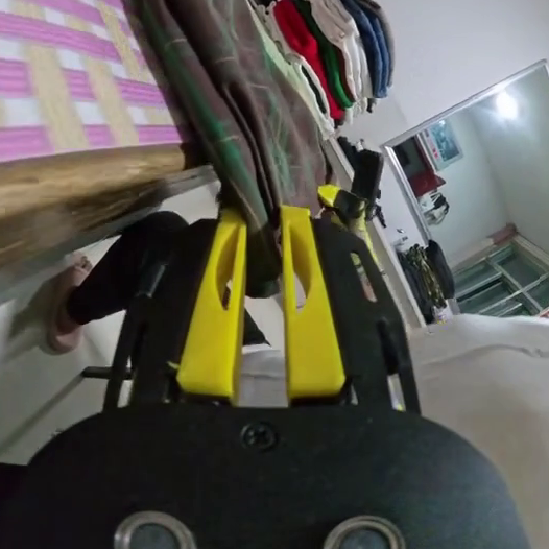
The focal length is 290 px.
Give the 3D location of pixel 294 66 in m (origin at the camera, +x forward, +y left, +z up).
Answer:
(0.599, -0.050, 0.508)

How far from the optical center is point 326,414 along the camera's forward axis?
5.7 centimetres

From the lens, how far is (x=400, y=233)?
6.056ft

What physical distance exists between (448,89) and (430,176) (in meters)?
1.934

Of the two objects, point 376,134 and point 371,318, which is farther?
point 376,134

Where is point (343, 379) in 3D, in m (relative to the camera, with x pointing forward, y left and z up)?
(0.070, -0.016, -0.026)

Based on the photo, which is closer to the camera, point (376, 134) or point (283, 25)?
point (283, 25)

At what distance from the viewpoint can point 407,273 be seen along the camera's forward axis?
5.416ft

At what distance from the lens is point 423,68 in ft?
4.639

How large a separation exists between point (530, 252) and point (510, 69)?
2553 mm

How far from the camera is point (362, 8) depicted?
1.613 feet

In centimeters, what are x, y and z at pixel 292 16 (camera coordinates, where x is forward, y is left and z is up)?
(56.0, -4.7, 66.0)

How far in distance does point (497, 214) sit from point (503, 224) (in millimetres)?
205

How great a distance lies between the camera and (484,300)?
3109mm

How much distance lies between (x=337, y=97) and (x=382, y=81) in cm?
15.8

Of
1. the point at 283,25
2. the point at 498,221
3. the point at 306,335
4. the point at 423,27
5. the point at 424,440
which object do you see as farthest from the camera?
the point at 498,221

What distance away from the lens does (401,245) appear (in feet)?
5.998

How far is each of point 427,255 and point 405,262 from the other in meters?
0.147

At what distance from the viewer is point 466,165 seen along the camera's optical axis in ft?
10.231

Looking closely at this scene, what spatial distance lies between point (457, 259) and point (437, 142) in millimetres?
1629

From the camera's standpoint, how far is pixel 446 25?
121.8cm

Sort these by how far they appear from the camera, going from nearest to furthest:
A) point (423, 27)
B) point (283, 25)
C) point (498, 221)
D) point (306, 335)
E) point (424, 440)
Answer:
point (424, 440), point (306, 335), point (283, 25), point (423, 27), point (498, 221)

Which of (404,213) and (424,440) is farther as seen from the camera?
(404,213)
